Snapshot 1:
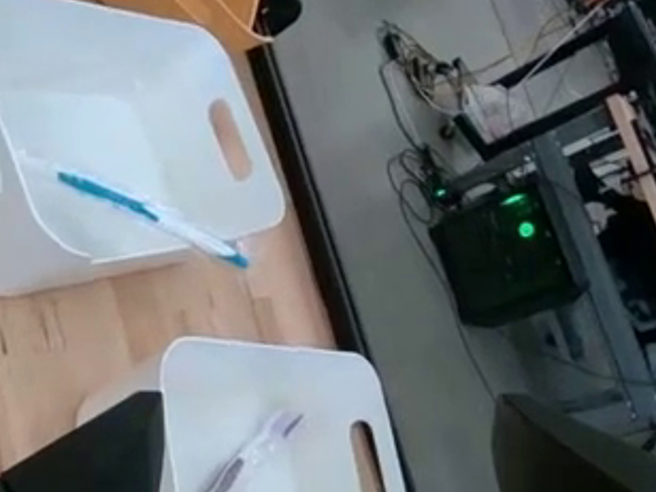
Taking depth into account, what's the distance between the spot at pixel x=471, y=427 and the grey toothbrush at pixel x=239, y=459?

2.53 meters.

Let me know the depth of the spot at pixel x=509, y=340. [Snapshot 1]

3.49 meters.

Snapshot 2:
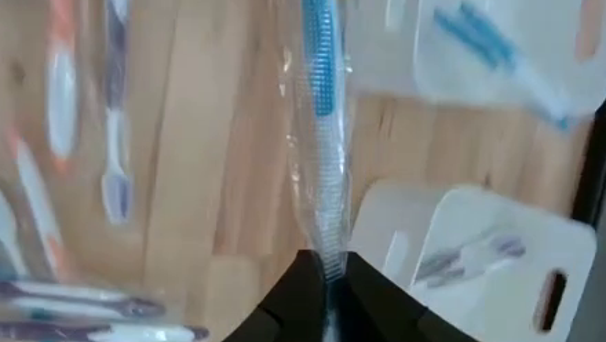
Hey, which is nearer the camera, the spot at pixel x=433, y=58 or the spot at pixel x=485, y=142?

The spot at pixel x=433, y=58.

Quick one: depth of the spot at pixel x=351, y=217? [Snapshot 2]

0.35 meters.

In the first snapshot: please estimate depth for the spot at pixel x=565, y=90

3.87 meters.

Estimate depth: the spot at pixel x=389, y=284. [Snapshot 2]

0.08 meters.

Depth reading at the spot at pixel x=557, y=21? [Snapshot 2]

0.38 meters.

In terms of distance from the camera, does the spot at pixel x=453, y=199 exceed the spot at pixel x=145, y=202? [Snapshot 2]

Yes.

